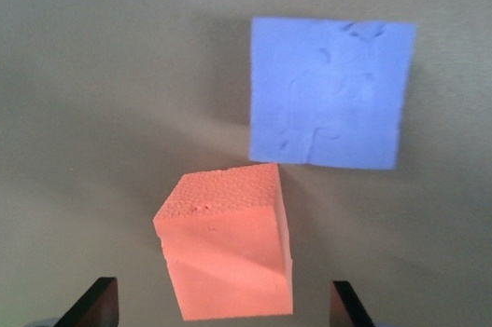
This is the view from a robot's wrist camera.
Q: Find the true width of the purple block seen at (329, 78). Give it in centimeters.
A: 6.0
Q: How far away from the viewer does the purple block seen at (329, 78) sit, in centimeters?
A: 14.3
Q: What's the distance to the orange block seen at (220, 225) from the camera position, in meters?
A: 0.170
